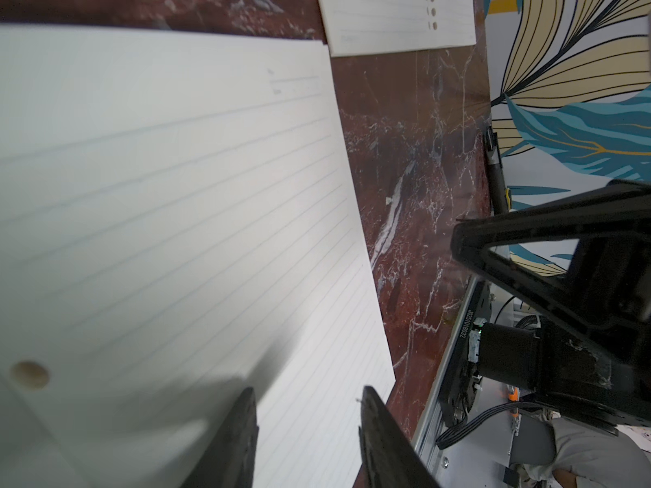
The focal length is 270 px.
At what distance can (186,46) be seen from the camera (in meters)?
0.085

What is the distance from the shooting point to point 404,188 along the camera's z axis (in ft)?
0.721

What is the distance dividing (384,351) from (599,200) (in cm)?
14.1

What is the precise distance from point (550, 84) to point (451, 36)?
27.2cm

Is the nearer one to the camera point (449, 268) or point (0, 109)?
point (0, 109)

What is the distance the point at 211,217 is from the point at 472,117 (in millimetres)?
382

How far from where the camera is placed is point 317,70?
0.133 metres

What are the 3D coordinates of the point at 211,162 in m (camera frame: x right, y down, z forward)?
(-0.039, -0.026, 0.090)

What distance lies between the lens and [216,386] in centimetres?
10.1

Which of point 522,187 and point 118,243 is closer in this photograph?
point 118,243

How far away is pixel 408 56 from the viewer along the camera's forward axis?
0.706ft

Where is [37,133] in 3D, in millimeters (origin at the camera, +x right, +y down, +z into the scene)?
(-68, -24, 60)

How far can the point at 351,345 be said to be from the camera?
0.544 ft

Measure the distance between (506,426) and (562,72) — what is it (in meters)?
0.643

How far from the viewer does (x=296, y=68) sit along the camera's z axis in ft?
0.399

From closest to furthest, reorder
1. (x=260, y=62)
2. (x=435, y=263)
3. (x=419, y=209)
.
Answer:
(x=260, y=62) < (x=419, y=209) < (x=435, y=263)

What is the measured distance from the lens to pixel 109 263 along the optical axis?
7.2cm
